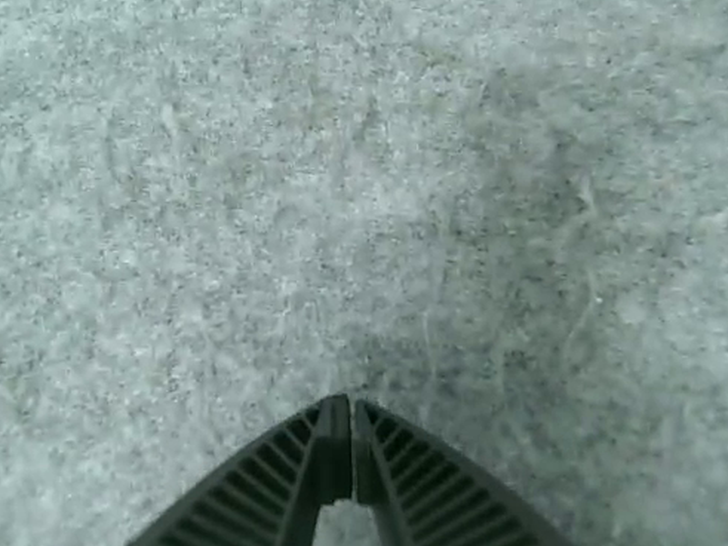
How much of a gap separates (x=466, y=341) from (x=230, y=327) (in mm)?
58

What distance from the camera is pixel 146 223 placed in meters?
0.178

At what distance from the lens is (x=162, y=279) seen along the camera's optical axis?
172 millimetres

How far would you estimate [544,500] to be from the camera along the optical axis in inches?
5.76

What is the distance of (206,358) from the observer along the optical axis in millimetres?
164

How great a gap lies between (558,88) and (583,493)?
0.104 metres

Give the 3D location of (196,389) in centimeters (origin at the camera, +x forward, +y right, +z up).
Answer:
(16.2, -4.0, -2.8)

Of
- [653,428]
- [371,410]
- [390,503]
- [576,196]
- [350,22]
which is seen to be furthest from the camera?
[350,22]

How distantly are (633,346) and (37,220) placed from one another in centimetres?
15.5

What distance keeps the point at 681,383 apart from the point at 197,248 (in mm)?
122

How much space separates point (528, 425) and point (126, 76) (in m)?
0.144

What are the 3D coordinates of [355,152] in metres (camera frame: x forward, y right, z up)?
(0.179, -0.002, 0.032)

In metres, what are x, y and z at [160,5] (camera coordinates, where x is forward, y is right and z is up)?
(0.201, -0.059, 0.078)

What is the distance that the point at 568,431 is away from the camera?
0.151 meters

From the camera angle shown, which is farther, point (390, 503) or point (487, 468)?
point (487, 468)

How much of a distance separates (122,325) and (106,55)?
0.264 feet

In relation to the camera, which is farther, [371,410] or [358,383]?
[358,383]

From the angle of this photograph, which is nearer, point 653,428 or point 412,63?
point 653,428

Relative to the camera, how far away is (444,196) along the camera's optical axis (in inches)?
6.80

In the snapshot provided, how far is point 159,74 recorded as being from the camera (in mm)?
193

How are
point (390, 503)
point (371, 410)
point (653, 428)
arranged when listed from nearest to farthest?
point (390, 503), point (371, 410), point (653, 428)

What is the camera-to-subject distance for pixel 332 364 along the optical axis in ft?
0.528

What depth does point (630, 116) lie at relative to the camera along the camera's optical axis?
0.175m
